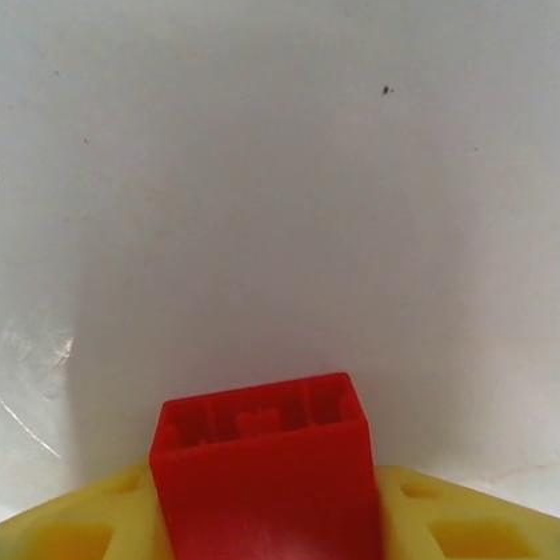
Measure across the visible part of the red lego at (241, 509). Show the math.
Actual span ≈ 3.0 cm
Edge pixels: (166, 521), (376, 490)
Span in the image = sqrt((376 - 166)^2 + (521 - 490)^2) = 212 px
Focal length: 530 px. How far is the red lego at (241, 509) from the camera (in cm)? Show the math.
Depth = focal length * actual span / span in the image = 530 * 3.0 / 212 = 7.5 cm
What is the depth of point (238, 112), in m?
0.073
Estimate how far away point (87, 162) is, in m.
0.073
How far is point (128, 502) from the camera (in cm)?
7.5
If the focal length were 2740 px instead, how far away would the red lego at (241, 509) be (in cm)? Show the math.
Depth = focal length * actual span / span in the image = 2740 * 3.0 / 212 = 38.8 cm
